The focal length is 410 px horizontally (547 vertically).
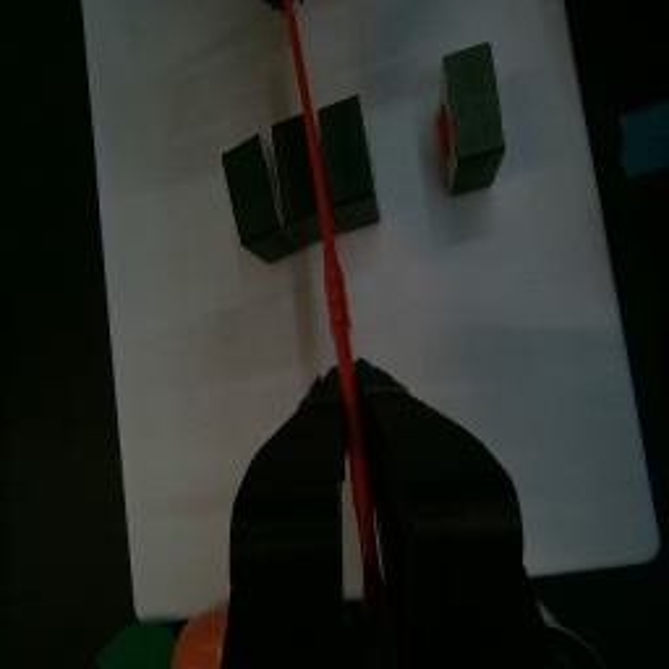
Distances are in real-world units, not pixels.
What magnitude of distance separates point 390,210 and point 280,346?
81 millimetres

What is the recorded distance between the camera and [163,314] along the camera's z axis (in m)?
0.243

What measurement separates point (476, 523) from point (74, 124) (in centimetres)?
30.3

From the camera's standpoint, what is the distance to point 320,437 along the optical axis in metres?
0.092

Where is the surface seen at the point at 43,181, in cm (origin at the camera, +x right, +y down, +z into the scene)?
(-19.4, -7.6, 26.6)

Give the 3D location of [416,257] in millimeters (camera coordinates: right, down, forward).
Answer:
(42, -31, 214)

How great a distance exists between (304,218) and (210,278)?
7.9cm

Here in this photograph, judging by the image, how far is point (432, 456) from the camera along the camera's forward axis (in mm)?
83

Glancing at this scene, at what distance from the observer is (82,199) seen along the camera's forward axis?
25.9 centimetres

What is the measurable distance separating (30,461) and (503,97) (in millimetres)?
323

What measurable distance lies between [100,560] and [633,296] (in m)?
0.310

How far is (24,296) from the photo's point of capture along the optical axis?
0.868 ft

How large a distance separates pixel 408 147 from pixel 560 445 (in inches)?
5.35

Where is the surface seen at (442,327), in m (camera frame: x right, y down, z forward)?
(0.054, -0.003, 0.209)

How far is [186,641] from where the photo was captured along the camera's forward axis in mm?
208

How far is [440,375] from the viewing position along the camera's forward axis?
8.20 inches

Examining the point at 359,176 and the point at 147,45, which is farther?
the point at 147,45

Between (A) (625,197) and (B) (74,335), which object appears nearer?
(A) (625,197)

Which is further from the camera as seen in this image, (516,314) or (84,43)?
(84,43)

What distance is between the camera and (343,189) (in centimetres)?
17.9

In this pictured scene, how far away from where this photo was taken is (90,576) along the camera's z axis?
0.244m
